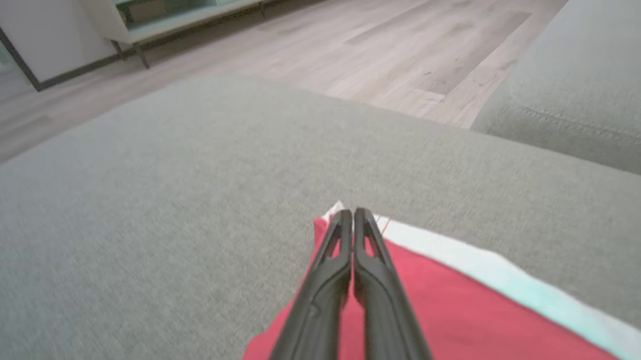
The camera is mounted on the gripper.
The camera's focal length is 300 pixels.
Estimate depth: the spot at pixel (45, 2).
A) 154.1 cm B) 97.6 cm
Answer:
A) 154.1 cm
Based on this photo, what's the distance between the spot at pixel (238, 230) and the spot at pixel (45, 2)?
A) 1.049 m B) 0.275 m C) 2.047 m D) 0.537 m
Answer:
C) 2.047 m
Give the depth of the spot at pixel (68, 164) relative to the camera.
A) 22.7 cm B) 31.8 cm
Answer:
B) 31.8 cm
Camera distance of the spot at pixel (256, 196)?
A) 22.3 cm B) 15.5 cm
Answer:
A) 22.3 cm
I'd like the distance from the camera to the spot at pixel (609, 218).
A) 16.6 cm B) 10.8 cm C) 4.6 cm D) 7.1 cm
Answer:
A) 16.6 cm
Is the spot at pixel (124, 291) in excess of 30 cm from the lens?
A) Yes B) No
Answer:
B) No
